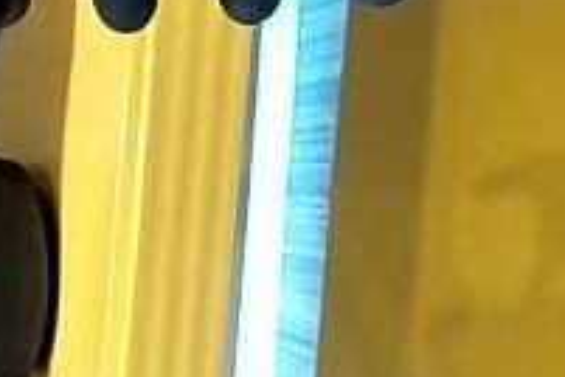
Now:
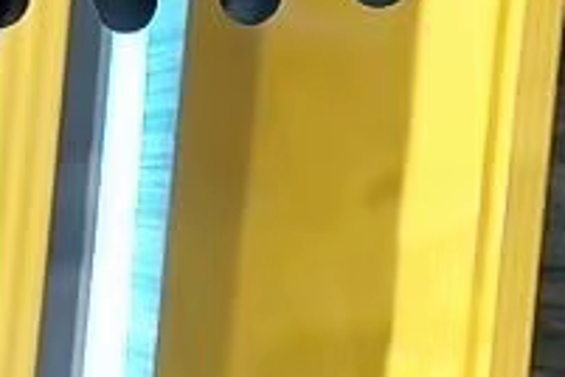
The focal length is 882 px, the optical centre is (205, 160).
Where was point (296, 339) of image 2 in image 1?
[491, 320]
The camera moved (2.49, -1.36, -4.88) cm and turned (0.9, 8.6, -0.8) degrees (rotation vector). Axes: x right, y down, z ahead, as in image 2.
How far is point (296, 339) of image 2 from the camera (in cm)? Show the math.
Match in image 1: (491, 320)
Lens distortion: small
With the camera's turn undone = (491, 320) rotated by (-0.9, -8.6, 0.8) degrees = (349, 331)
Shift in x = 349 - 296 = 53 px
Pixels from centre = 349 - 205 = 144 px
Depth = (focal length × move right - pixels from centre × move ahead) / shift = (882 × 2.49 - 144 × (-4.88)) / 53 = (2196.18 - (-702.72)) / 53 = 2898.9 / 53 = 54.7 cm
